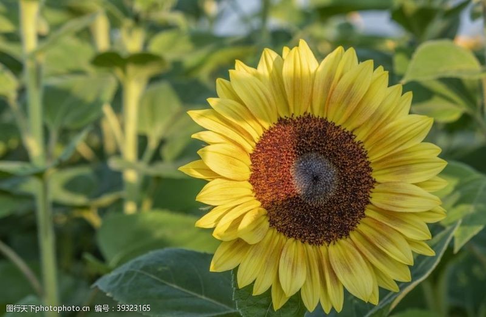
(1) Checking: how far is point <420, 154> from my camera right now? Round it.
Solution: 0.60 m
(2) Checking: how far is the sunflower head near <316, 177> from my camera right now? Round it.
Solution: 0.62 m
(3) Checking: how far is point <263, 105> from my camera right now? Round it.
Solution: 0.60 m
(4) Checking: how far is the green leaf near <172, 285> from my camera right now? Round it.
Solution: 0.65 m
